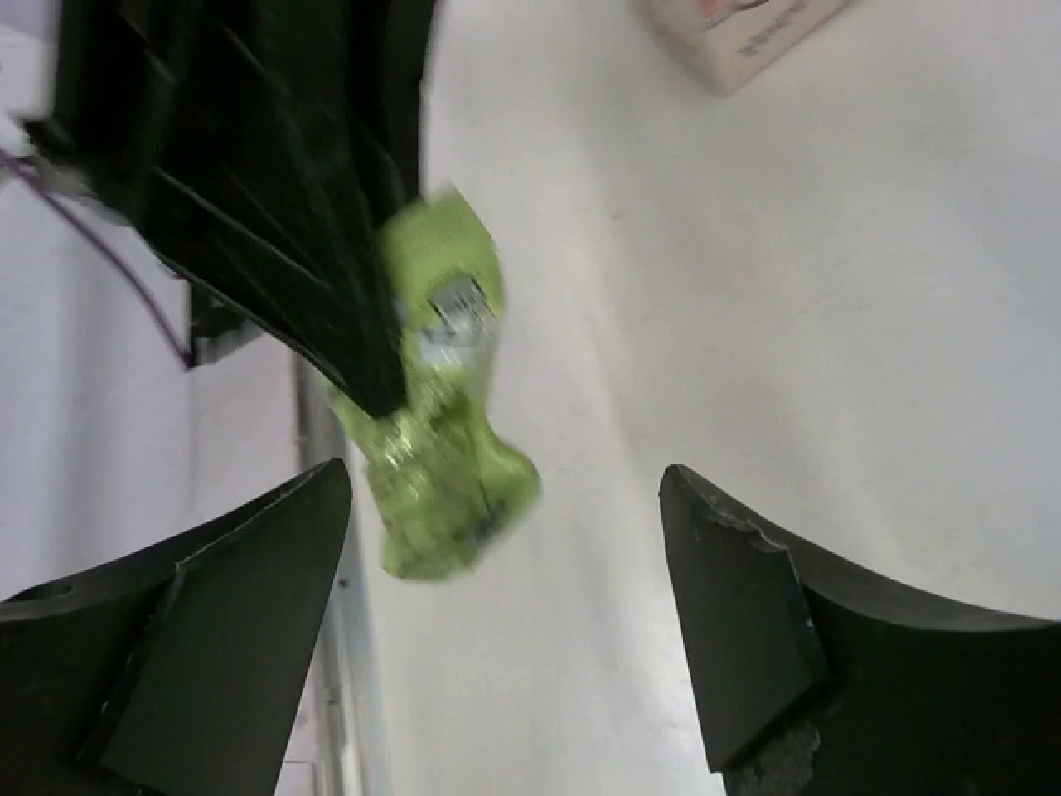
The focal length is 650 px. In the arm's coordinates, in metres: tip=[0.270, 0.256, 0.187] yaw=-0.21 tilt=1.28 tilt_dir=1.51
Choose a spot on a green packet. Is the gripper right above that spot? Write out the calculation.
Green packet: at (451, 488)
Going straight down, the gripper lands at: (682, 564)
Error right in the image: about -0.021 m
Error up in the image: about 0.003 m
Image right, in the arm's axes = (cos(yaw), sin(yaw)) = (cos(-0.21), sin(-0.21)) = (0.978, -0.208)
Image up, in the arm's axes = (-sin(yaw), cos(yaw)) = (0.208, 0.978)
Move = error right * image right + error up * image up = -0.021 * (0.978, -0.208) + 0.003 * (0.208, 0.978) = (-0.020, 0.007) m
Goal = tip + move = (0.270, 0.256) + (-0.020, 0.007) = (0.250, 0.263) m
Distance to move = sqrt((-0.020)^2 + 0.007^2) = 0.021 m
Lined up (within 0.02 m)? 0.021 >= 0.02, so no
